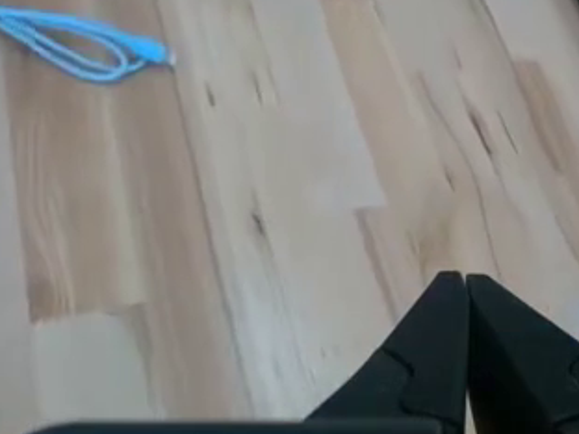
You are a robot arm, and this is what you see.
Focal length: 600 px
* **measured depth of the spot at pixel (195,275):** 30 centimeters
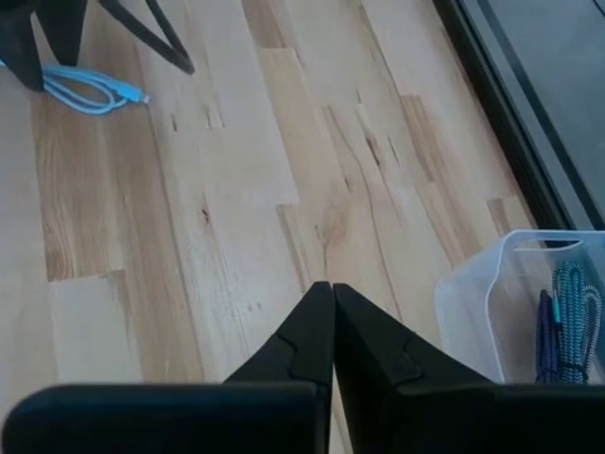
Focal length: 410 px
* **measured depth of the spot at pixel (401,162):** 37 centimeters
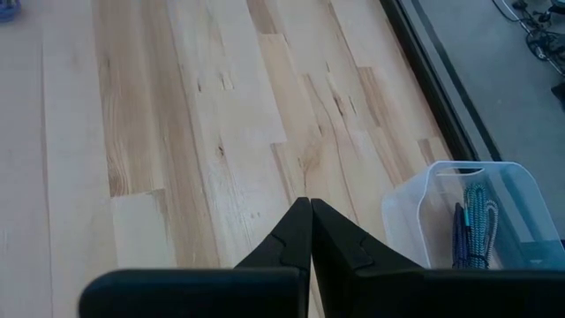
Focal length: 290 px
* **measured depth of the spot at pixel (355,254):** 6 centimeters
